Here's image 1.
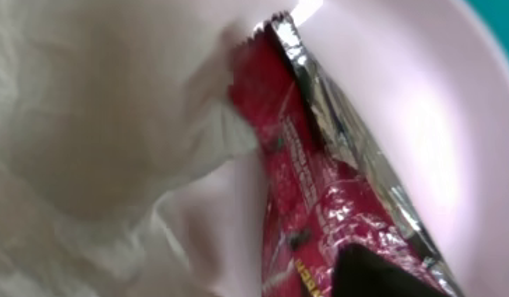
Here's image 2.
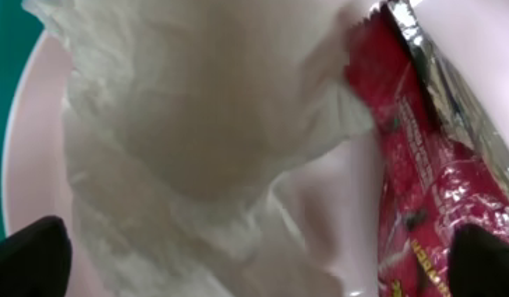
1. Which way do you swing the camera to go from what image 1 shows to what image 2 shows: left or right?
left
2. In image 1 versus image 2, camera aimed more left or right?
right
